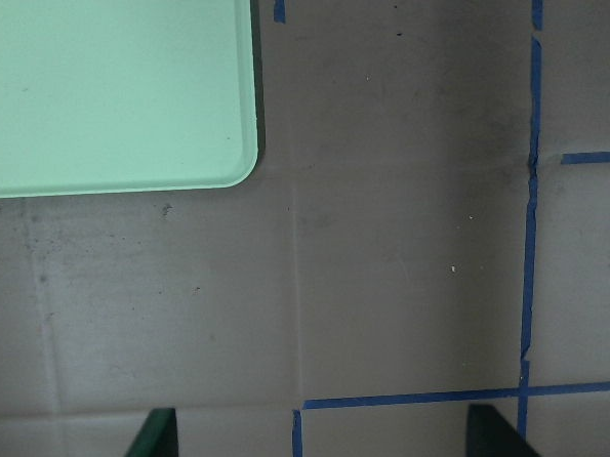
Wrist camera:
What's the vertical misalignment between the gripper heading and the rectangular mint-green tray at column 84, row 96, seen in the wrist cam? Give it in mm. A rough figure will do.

Up: 165 millimetres.

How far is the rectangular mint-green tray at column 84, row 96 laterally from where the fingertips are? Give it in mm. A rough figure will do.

Left: 195 millimetres.

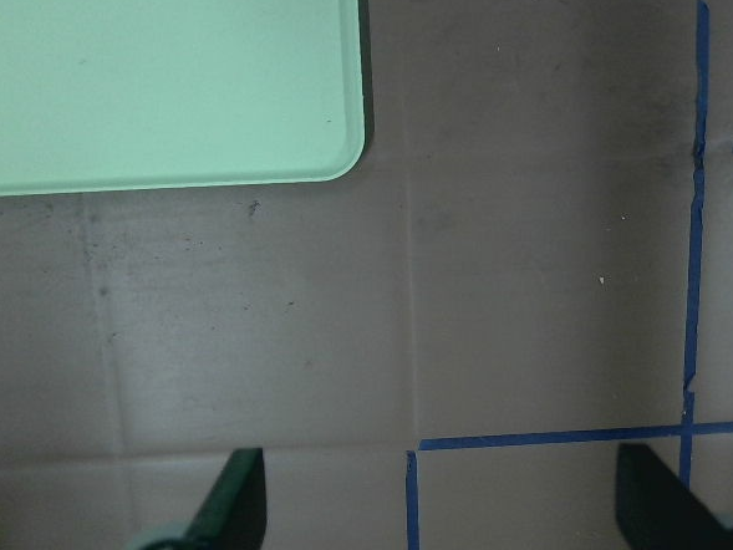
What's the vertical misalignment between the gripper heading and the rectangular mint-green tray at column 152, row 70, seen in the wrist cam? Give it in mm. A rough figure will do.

Up: 165 millimetres.

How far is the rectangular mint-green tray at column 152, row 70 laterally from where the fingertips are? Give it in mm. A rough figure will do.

Left: 195 millimetres.

